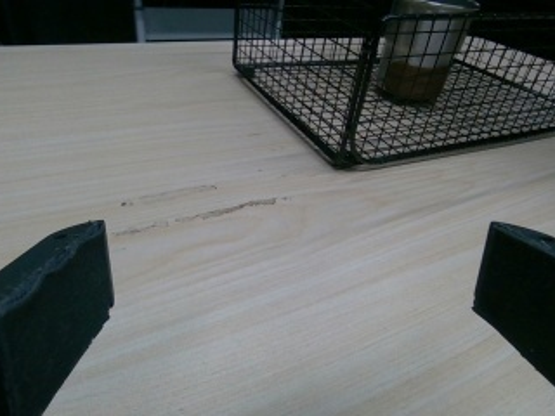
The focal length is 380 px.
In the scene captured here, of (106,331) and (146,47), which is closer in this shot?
(106,331)

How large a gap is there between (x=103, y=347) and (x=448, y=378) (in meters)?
0.133

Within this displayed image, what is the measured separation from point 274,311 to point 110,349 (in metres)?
0.067

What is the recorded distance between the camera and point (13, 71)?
343mm

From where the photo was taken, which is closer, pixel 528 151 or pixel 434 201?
pixel 434 201

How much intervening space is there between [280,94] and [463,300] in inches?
9.95

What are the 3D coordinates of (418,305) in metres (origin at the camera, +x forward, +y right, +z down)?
(0.175, 0.064, 0.045)

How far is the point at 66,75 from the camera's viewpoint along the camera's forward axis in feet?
1.147

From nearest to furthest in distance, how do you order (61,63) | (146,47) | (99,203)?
(99,203)
(61,63)
(146,47)

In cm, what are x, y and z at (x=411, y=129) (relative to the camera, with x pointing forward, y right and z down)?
(33.0, 11.6, -6.8)

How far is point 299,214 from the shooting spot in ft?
0.718

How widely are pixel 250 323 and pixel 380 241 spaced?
90 millimetres

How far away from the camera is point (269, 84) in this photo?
381 millimetres

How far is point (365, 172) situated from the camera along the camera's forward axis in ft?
0.874

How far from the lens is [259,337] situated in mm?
151

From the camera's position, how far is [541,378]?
153 mm

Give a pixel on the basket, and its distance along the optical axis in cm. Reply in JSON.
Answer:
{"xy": [344, 130], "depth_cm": 24.7}

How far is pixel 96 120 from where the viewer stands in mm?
283
